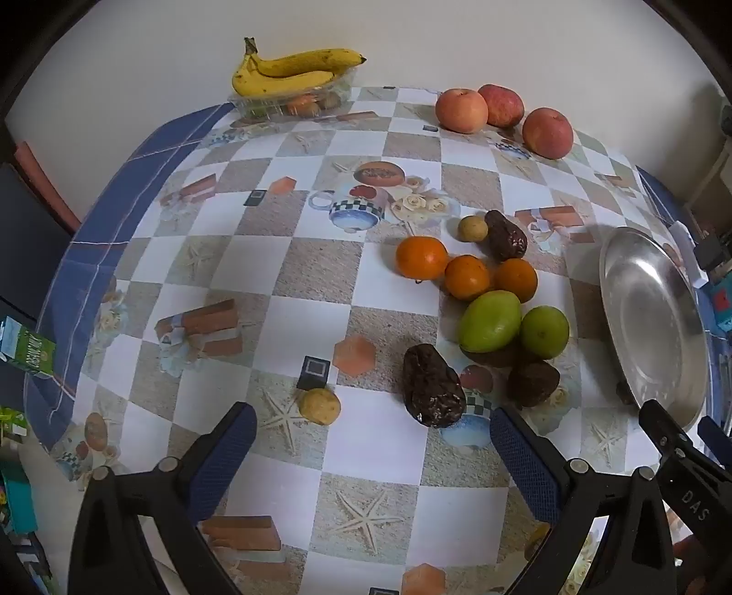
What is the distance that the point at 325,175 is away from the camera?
0.878ft

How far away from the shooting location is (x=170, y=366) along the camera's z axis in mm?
195

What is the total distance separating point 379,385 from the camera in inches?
7.40

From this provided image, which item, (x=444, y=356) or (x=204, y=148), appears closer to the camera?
(x=444, y=356)

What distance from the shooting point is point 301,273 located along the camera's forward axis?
223mm

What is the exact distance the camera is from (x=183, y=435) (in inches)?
6.86

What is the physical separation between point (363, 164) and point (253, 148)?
163mm

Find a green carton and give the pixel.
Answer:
(27,349)

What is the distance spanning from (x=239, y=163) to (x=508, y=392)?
0.38 meters

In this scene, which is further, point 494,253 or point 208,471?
point 494,253

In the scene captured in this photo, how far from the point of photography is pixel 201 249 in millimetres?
240

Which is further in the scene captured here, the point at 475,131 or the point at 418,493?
the point at 475,131

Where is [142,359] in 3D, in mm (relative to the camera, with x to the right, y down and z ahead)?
(-213, 34, 198)

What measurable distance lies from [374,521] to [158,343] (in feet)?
0.76

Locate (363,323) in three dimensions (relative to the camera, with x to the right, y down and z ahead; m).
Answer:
(-0.005, 0.001, 0.206)

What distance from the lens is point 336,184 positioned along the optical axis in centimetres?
26.2

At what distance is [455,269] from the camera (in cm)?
19.2

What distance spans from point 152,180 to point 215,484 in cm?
47.1

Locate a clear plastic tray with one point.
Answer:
(293, 103)
